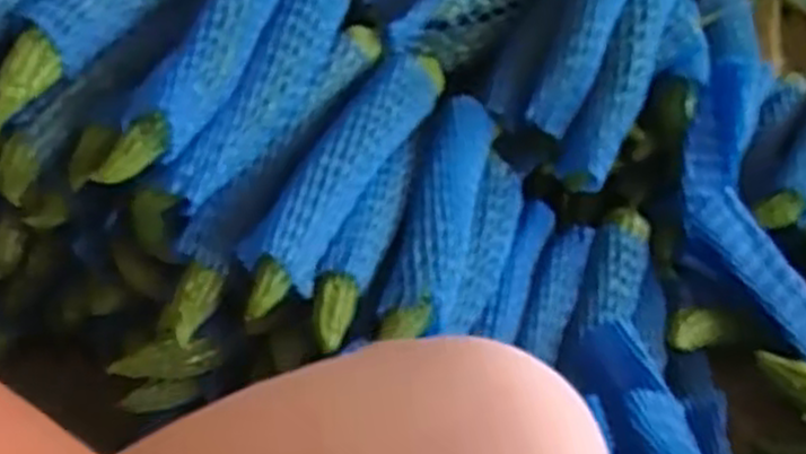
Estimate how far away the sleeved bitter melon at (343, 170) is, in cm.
68.2
